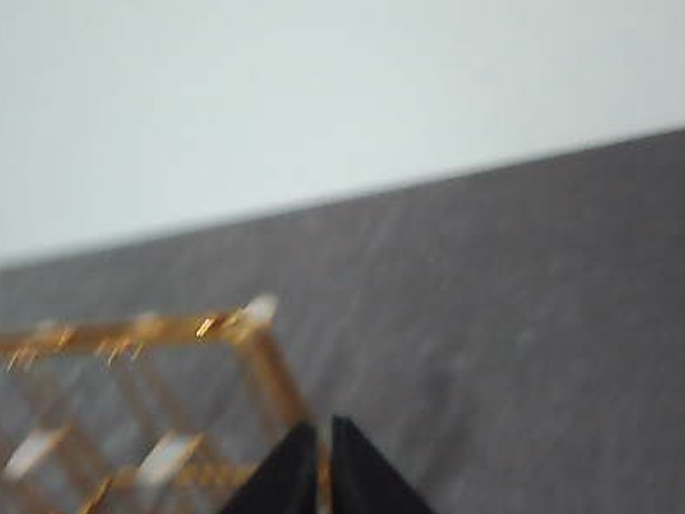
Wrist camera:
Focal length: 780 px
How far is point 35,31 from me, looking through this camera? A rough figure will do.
Approximately 84 cm.
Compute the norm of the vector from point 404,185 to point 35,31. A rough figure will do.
approx 44 cm
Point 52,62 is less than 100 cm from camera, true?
yep
